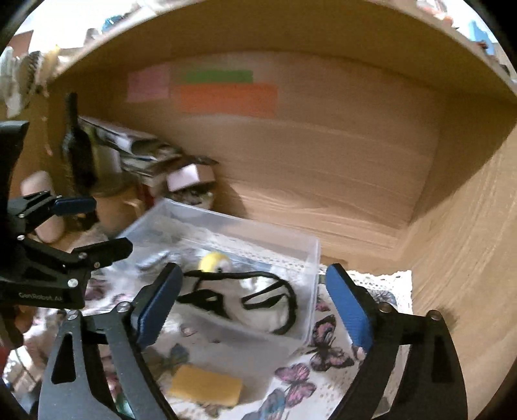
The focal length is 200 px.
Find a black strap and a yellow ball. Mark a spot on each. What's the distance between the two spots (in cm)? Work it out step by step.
Black strap: pixel (209, 296), depth ≈ 23.0 cm
Yellow ball: pixel (214, 261), depth ≈ 25.1 cm
Difference across the image ≈ 4.1 cm
Depth difference = 25.1 − 23.0 = 2.1 cm
Total distance = √(difference across the image² + depth difference²) = √(4.1² + 2.1²) = 4.6 cm
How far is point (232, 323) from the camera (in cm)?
15.2
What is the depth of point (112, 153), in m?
0.30
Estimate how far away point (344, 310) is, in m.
0.08
